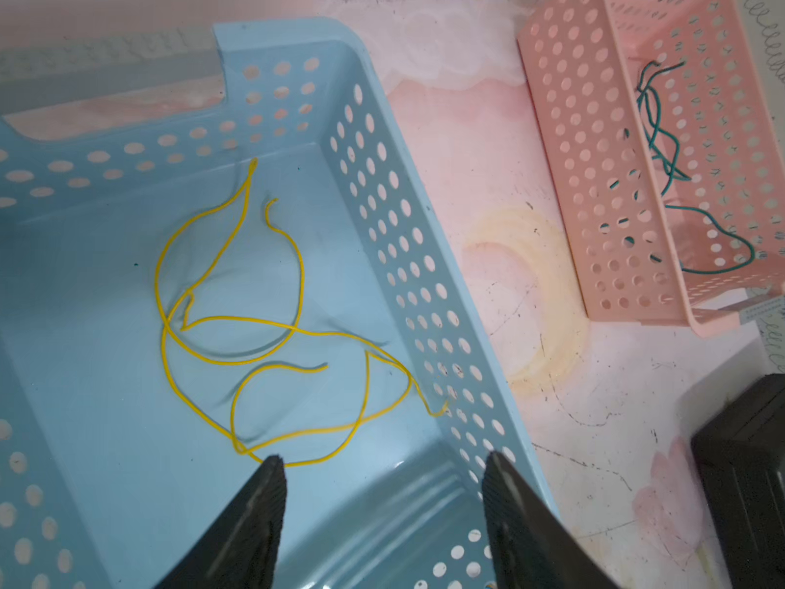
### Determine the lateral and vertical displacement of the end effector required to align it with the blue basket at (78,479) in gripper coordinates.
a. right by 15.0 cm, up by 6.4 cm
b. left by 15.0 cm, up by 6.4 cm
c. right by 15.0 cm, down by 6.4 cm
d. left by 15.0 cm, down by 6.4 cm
d

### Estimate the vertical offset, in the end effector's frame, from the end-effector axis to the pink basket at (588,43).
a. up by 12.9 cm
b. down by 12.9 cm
a

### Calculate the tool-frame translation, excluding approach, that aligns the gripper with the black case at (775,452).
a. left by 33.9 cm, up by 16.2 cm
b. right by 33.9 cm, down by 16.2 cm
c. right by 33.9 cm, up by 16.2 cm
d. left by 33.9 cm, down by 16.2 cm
b

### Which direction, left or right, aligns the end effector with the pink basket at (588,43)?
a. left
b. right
b

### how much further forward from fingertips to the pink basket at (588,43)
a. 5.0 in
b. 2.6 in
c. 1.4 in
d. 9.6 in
d

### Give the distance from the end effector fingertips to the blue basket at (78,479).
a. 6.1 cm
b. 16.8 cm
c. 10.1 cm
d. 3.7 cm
b

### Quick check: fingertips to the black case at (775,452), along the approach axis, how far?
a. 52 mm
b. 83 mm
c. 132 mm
c

